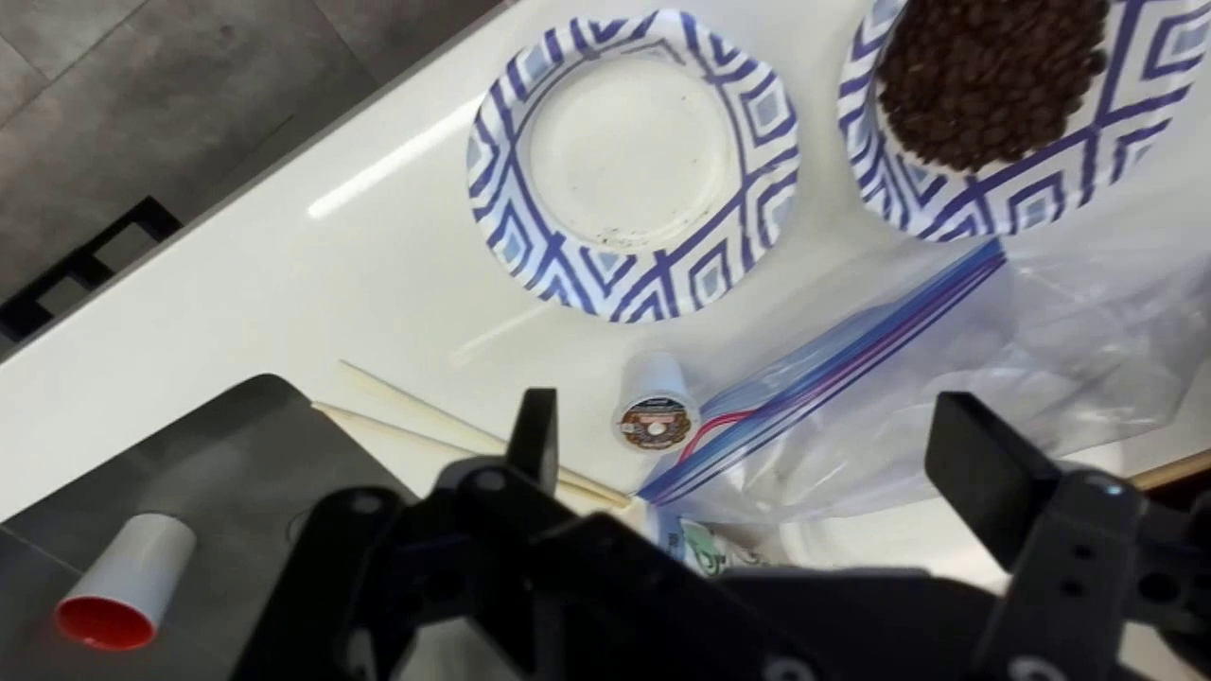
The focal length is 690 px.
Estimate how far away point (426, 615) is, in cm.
11.5
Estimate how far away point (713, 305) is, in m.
0.400
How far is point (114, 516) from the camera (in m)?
0.753
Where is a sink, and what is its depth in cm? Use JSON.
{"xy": [256, 459], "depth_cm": 71.1}
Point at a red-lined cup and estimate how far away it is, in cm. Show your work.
Position in the image: (129, 577)
Opposite edges: (98, 557), (166, 614)
Size in the image = sqrt((166 - 98)^2 + (614 - 557)^2) = 89 px
Real size ≈ 9.0 cm
Distance = focal length * real size / size in the image = 690 * 9.0 / 89 = 69.8 cm
